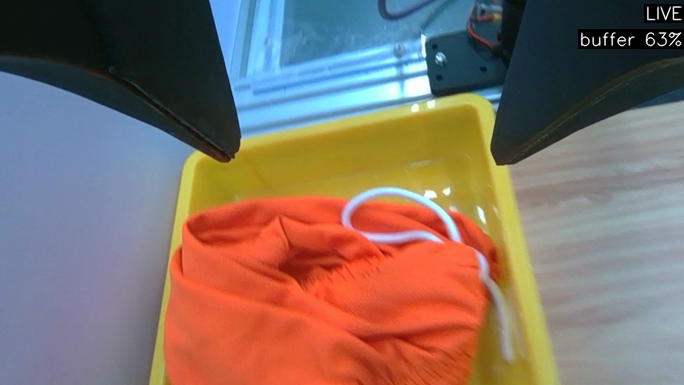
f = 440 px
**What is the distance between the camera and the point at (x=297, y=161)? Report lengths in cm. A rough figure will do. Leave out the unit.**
38

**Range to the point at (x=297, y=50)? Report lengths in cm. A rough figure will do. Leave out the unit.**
50

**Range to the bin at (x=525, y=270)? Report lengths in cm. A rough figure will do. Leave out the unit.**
25

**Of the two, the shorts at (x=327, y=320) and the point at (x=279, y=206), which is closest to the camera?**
shorts at (x=327, y=320)

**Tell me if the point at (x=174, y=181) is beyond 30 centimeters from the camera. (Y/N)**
Y.

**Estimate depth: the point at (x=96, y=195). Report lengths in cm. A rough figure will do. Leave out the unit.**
31

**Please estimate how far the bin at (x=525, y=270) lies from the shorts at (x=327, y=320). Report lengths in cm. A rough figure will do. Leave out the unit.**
12

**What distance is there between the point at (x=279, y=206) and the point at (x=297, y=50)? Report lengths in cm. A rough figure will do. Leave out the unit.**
25

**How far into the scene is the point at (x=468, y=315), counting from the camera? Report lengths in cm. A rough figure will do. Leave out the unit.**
25

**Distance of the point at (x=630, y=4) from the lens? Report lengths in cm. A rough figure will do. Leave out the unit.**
7

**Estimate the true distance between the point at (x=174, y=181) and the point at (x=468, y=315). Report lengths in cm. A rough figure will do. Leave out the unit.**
27

